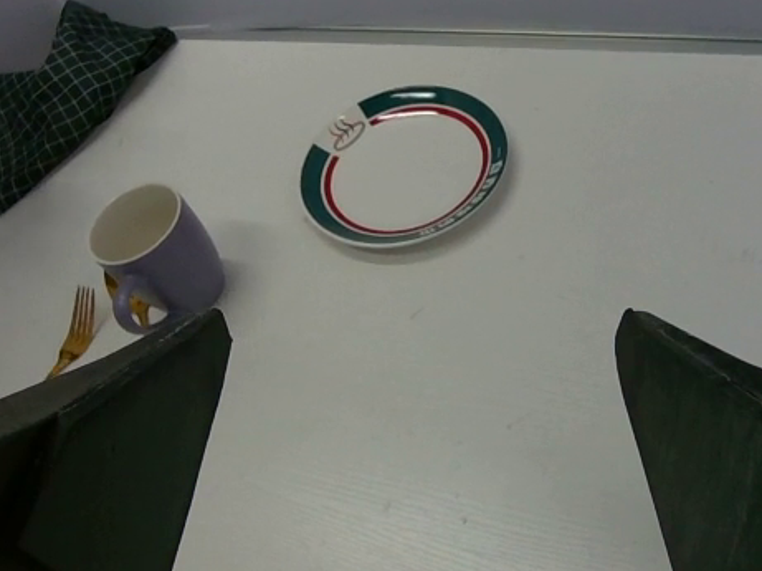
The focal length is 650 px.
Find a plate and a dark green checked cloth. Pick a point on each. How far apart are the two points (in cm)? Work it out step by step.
Plate: pixel (414, 158), depth ≈ 62.4 cm
Dark green checked cloth: pixel (50, 108), depth ≈ 76.4 cm
Difference across the image ≈ 43.8 cm
Depth difference = 76.4 − 62.4 = 14.0 cm
Total distance = √(difference across the image² + depth difference²) = √(43.8² + 14.0²) = 46.0 cm
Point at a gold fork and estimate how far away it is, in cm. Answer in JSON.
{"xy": [80, 336], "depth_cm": 57.6}
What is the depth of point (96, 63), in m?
0.782
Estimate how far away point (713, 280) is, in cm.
47.5
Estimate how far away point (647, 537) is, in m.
0.383
